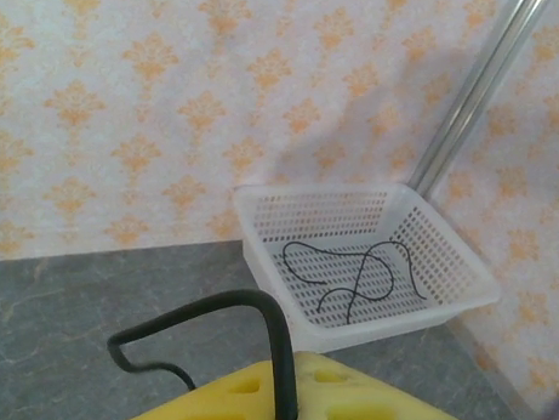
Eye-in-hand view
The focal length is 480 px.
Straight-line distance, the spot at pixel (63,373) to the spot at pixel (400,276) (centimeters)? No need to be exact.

52 centimeters

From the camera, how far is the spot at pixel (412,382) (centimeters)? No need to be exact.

About 64 centimeters.

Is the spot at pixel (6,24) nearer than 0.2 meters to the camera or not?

No.

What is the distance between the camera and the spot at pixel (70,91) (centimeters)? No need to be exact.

The spot at pixel (70,91) sits about 50 centimeters away.

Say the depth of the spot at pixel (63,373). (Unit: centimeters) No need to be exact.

Its depth is about 51 centimeters.

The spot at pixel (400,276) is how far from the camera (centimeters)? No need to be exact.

79 centimeters, roughly.

